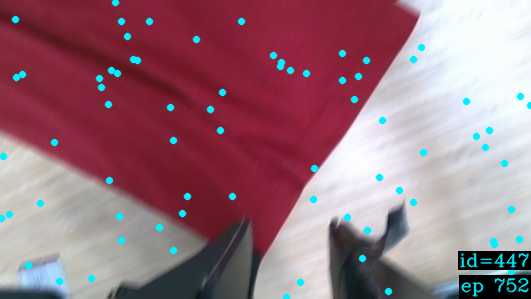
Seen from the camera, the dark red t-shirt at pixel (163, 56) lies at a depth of 32 centimetres.
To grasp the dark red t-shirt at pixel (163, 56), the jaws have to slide left.
